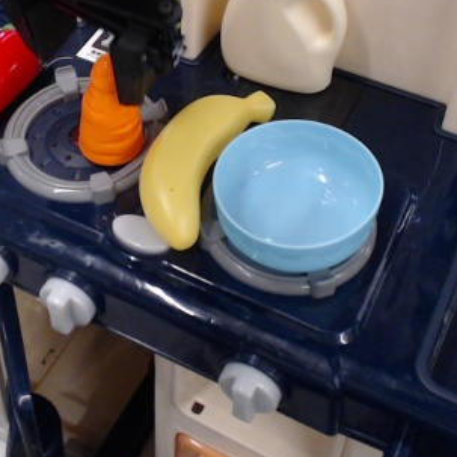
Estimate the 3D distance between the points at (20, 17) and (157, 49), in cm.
6.9
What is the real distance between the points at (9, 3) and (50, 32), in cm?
3.1
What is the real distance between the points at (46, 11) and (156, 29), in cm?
6.5
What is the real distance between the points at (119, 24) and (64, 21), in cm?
6.1
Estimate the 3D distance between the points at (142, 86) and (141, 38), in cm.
2.9
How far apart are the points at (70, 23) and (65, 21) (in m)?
0.004
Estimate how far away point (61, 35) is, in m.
0.430
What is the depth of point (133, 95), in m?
0.394
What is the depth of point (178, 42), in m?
0.367
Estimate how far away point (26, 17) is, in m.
0.399
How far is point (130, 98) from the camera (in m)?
0.398
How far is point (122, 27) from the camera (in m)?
0.368
